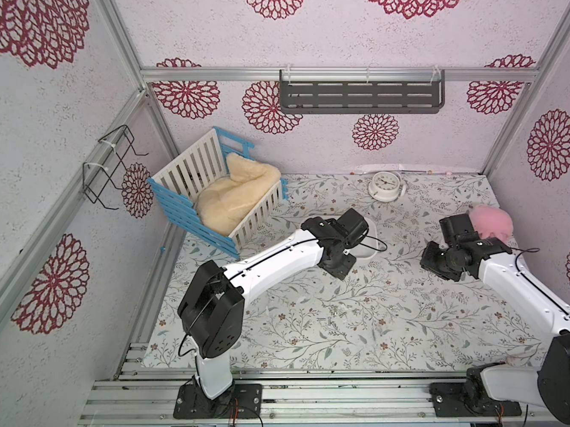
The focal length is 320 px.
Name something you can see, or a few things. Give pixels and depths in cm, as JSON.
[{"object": "cream plush cloth", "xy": [247, 179], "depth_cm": 111.8}, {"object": "white alarm clock", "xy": [385, 186], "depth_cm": 115.0}]
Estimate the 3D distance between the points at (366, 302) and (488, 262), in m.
0.422
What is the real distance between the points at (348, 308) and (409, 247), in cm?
29.4
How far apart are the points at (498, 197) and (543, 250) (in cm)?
28.4
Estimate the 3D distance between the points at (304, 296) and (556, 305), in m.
0.616
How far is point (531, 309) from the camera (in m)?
0.491
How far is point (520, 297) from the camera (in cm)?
51.1
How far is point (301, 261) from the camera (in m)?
0.560
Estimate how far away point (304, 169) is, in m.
1.260
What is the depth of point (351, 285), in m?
0.950
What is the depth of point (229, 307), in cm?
44.4
